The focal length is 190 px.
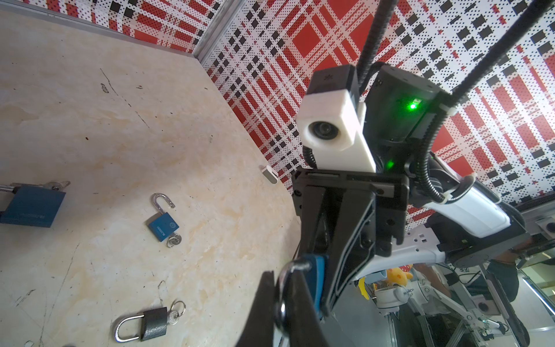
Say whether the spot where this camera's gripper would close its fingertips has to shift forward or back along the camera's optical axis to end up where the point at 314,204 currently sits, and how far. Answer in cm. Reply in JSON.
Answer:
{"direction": "forward", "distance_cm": 6.5}

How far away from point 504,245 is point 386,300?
0.590 meters

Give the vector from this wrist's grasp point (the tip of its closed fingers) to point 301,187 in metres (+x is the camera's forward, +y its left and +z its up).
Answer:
(0.084, -0.018, 0.038)

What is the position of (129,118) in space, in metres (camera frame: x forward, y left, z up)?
(0.399, 0.312, 0.102)

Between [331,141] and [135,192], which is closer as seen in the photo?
[331,141]

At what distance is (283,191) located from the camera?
0.708 metres

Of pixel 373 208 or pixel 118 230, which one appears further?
pixel 118 230

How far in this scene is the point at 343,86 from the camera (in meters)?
0.118

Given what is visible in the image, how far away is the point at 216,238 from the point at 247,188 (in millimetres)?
182

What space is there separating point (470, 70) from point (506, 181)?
318 millimetres

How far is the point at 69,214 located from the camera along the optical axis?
26.5 cm

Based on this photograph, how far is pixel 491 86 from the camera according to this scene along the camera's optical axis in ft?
1.698

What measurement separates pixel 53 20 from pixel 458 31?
924 mm

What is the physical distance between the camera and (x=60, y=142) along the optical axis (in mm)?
297

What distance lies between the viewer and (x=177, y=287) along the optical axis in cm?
31.6

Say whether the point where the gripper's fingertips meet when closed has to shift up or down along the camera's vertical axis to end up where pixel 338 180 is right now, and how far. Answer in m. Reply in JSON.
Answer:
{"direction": "up", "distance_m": 0.044}

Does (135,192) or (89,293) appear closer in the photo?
(89,293)

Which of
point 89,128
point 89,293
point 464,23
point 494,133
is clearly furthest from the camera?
point 494,133

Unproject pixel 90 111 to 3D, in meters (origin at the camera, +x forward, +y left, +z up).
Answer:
(0.350, 0.344, 0.101)

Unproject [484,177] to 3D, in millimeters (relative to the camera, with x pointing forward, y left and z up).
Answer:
(579, -601, -16)

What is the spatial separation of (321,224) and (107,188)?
34.8 cm

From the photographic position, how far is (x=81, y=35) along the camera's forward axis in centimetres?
41.4

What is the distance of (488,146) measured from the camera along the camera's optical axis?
55.5 centimetres

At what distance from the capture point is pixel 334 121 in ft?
0.377

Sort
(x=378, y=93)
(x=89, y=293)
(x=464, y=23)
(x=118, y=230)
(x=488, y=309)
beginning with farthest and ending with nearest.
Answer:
(x=488, y=309)
(x=464, y=23)
(x=118, y=230)
(x=89, y=293)
(x=378, y=93)

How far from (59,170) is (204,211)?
0.740 ft

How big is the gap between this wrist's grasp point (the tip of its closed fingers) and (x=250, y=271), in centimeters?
38.4
